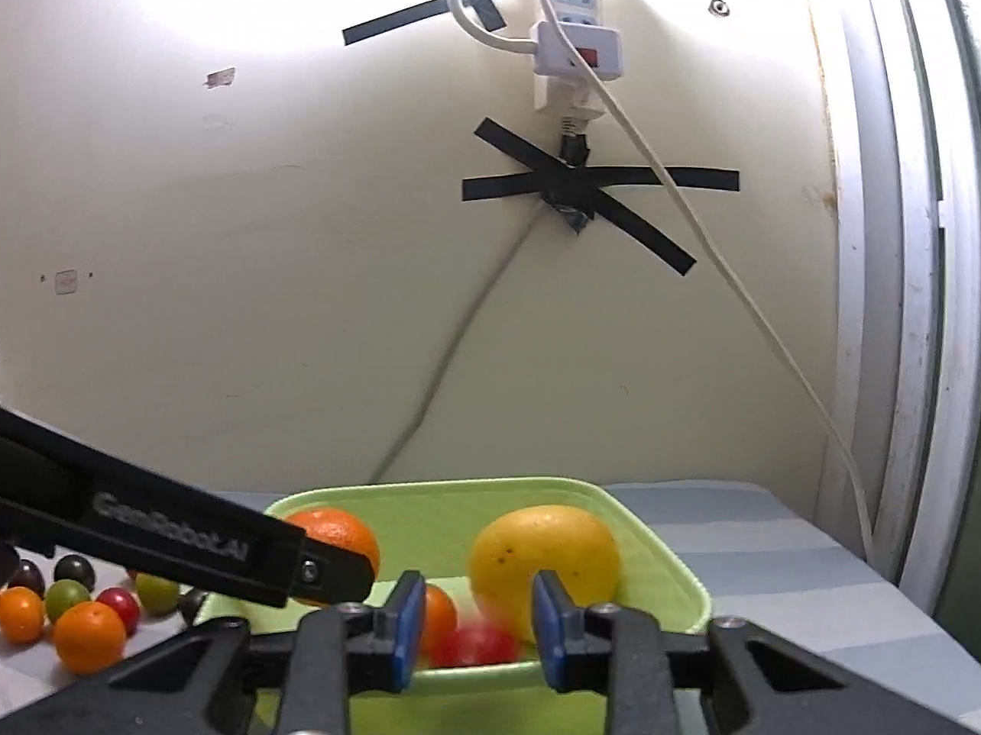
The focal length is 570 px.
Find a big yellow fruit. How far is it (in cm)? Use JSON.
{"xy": [564, 539], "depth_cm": 21.9}
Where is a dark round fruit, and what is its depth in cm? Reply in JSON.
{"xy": [71, 567], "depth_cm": 27.3}
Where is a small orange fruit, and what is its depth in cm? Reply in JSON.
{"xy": [89, 636], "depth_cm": 20.1}
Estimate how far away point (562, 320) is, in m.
0.460
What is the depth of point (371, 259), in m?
0.454
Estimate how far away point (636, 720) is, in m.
0.063
